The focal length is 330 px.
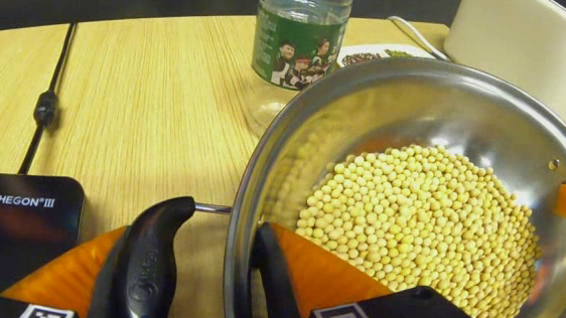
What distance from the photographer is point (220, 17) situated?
0.409 m

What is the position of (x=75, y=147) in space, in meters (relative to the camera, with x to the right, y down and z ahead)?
(-0.163, -0.004, 0.215)

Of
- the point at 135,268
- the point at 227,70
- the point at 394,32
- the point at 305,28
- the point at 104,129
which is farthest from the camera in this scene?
the point at 394,32

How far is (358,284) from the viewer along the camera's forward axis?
0.105 meters

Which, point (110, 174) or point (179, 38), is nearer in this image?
point (110, 174)

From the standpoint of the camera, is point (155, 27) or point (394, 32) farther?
point (394, 32)

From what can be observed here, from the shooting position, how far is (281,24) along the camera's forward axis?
190 mm

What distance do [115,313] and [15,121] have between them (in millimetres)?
247

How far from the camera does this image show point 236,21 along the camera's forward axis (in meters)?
0.407

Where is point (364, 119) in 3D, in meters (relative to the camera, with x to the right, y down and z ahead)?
(0.058, -0.029, 0.218)

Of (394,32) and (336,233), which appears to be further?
(394,32)

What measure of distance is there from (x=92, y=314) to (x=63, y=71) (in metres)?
0.311

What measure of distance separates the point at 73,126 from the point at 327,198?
8.51 inches

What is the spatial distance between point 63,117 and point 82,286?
21.5 centimetres

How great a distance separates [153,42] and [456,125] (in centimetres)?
34.8

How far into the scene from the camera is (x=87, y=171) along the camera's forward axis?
0.205 metres

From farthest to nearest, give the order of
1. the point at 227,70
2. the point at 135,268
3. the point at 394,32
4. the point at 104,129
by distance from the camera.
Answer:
the point at 394,32 → the point at 227,70 → the point at 104,129 → the point at 135,268

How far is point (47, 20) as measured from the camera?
33.7cm

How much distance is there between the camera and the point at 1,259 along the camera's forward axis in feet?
0.328

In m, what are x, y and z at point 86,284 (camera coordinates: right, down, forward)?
(-0.061, 0.054, 0.088)

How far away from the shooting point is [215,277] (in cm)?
18.4

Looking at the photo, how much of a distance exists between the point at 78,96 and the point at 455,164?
35.4cm

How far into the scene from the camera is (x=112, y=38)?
329 millimetres
